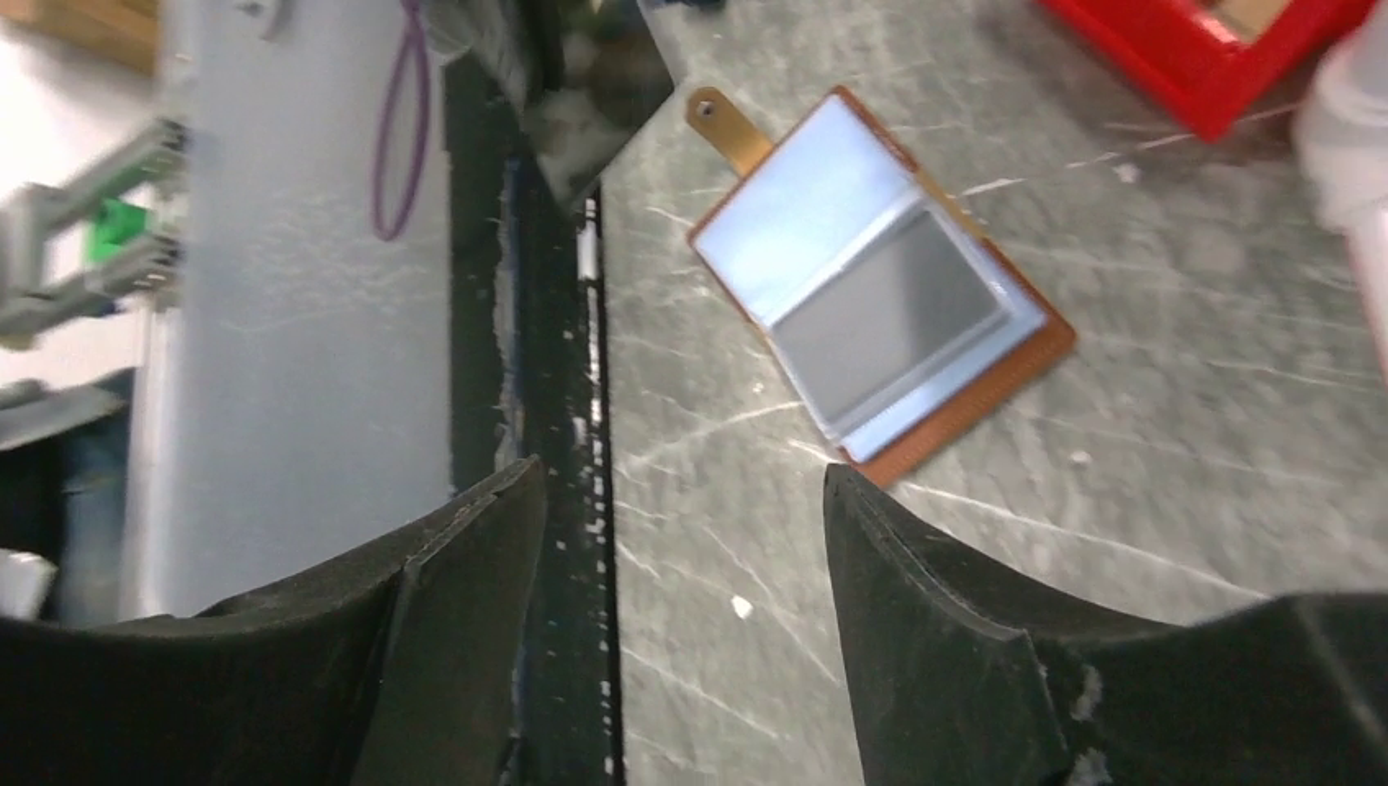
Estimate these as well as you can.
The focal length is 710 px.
- The card holder at (904, 320) won't move. To reach it, does the brown cover at (716, 118) go up or down in the image?
= down
- Would the gripper, opening to 20 cm, be wide enough for the card holder at (904, 320)?
= yes
- Should the card holder at (904, 320) go left or right if it is to be horizontally centred in this photo?
= left
